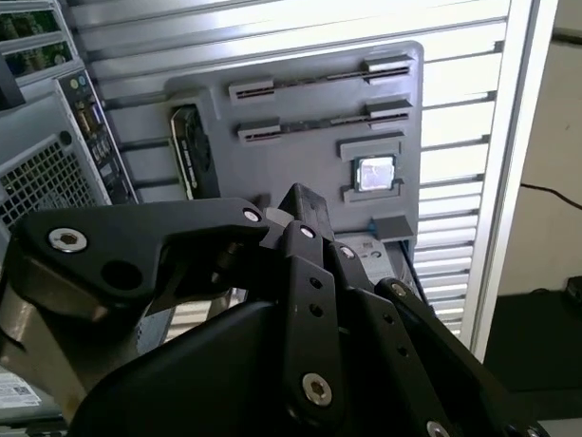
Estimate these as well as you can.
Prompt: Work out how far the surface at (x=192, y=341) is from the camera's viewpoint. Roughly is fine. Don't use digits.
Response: seven centimetres

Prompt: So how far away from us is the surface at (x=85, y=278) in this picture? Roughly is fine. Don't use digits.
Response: six centimetres

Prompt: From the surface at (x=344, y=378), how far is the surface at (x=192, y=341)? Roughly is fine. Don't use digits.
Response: three centimetres

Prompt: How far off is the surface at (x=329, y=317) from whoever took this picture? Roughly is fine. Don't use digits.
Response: eight centimetres

